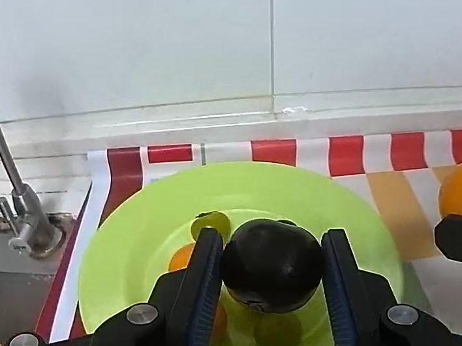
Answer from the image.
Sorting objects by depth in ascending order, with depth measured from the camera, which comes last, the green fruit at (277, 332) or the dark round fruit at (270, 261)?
the green fruit
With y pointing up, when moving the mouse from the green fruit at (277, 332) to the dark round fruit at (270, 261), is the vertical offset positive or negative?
positive
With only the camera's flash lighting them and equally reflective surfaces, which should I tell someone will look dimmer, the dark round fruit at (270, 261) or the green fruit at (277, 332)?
the green fruit
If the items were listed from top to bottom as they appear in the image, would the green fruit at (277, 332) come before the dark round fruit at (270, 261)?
no
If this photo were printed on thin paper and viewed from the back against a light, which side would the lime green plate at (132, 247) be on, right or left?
right
